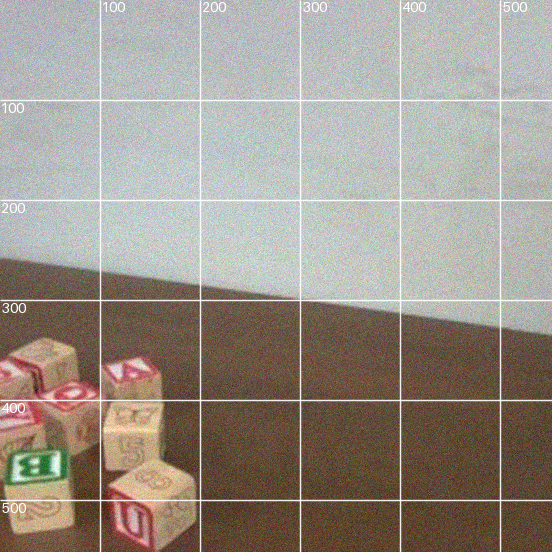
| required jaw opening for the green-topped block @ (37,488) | 0.032 m |
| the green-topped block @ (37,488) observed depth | 0.348 m |
